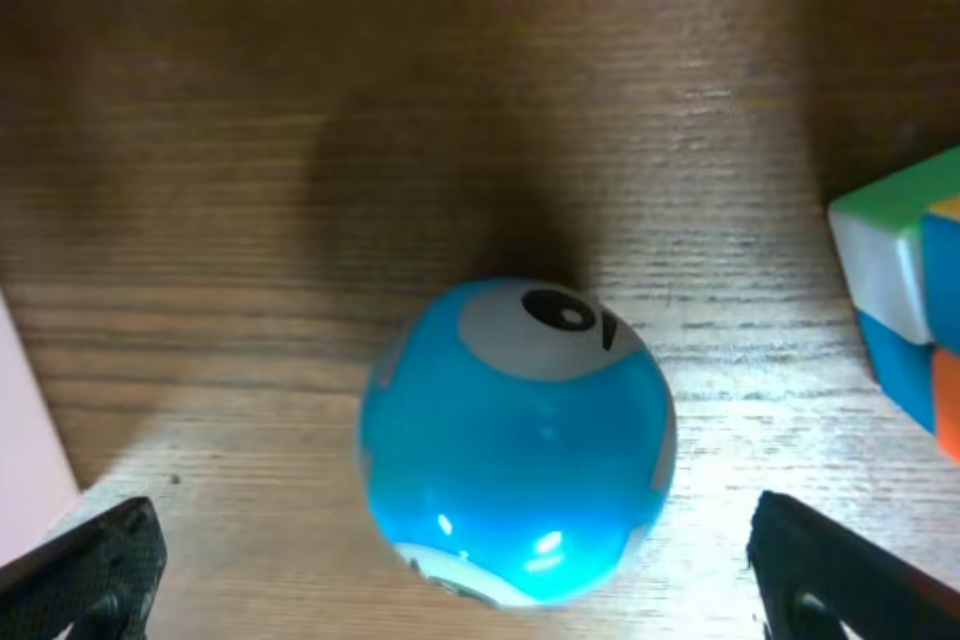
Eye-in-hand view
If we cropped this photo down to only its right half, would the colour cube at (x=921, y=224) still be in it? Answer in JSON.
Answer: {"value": "yes"}
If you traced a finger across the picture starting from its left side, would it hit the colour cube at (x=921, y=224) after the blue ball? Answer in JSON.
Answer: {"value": "yes"}
